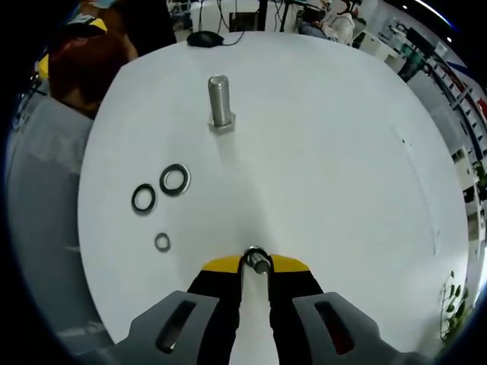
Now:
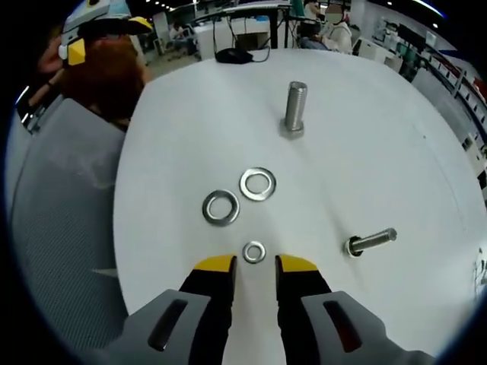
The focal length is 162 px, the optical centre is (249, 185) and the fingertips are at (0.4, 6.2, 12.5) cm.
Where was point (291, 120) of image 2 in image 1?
[218, 114]
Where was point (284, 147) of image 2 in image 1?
[212, 142]
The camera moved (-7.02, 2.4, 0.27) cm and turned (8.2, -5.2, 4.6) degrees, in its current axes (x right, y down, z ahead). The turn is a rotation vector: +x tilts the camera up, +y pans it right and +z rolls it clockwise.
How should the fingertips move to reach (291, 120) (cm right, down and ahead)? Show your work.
In image 1: (218, 114)
Lens distortion: too large to triangulate
Depth by eye ≈ 16.7 cm
Right of the camera ≈ 4.8 cm
Down from the camera ≈ -7.3 cm
From the fingertips = (right, down, depth) - fingertips = (4.8, -7.3, 16.7) - (0.4, 6.2, 12.5) = (4.4, -13.5, 4.2) cm
Is that point where the fingertips would close? no
